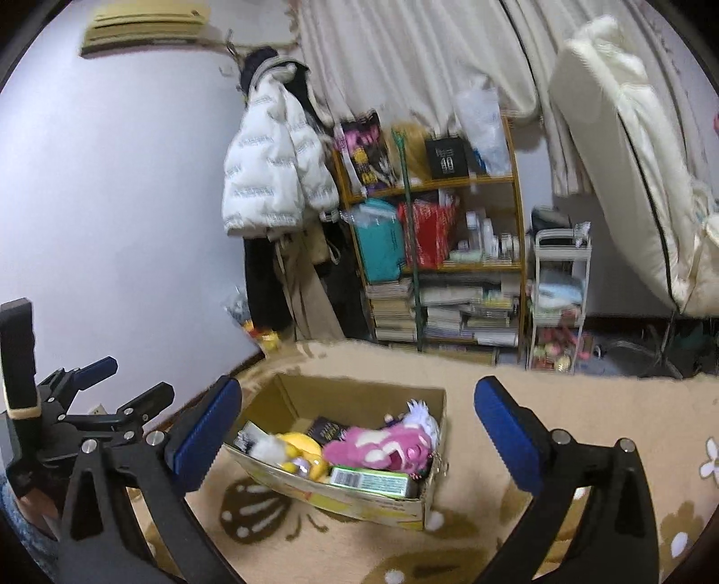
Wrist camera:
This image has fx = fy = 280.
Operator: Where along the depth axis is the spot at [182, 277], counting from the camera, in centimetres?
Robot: 107.7 centimetres
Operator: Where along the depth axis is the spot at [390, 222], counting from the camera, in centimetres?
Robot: 100.1 centimetres
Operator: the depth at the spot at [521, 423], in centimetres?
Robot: 7.0 centimetres
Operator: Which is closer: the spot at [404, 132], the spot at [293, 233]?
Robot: The spot at [404, 132]
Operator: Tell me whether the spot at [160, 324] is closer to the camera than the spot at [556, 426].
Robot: No
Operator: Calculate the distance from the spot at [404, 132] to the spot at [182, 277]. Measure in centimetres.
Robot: 112.2 centimetres
